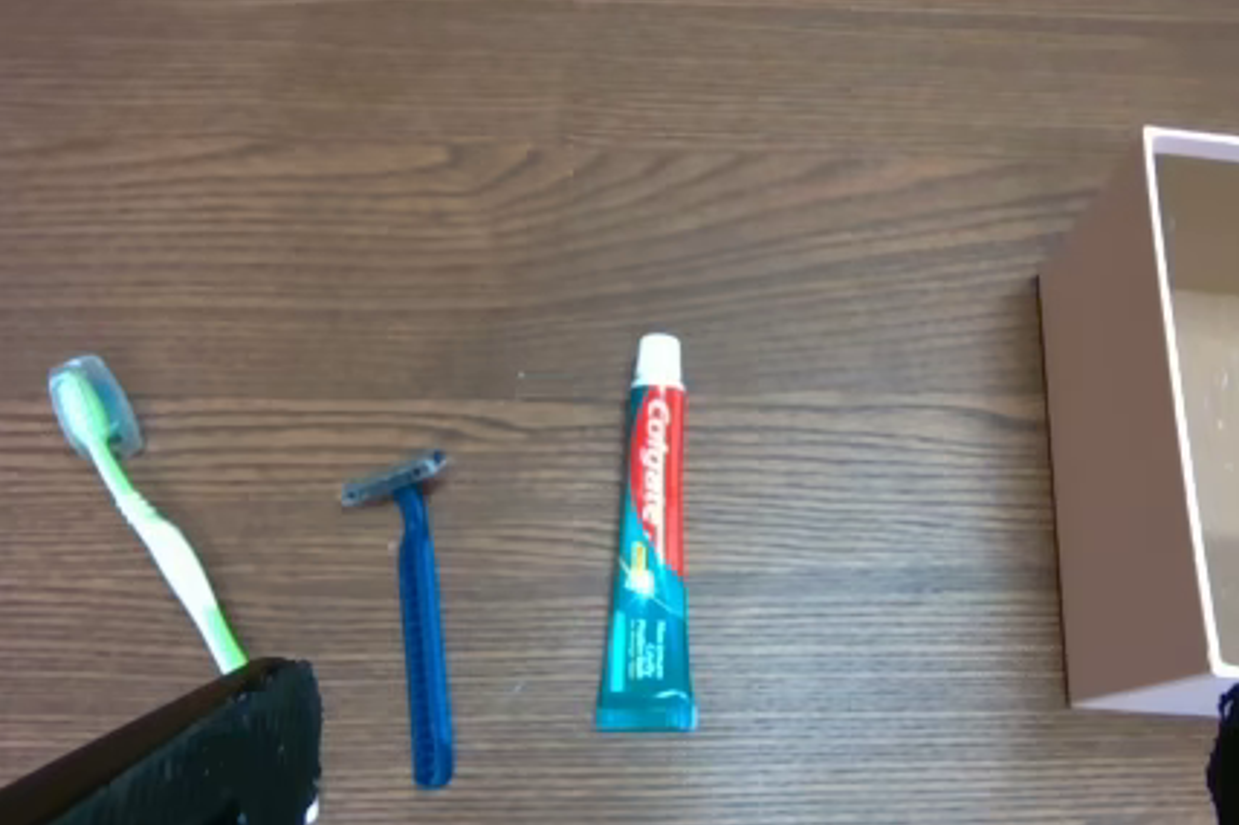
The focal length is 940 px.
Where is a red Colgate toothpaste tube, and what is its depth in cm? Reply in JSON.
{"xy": [647, 693], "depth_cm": 32.4}
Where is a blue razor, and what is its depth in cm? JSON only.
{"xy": [395, 484], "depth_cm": 34.8}
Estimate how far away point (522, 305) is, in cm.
38.8
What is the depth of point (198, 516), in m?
0.341
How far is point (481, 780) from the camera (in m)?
0.316
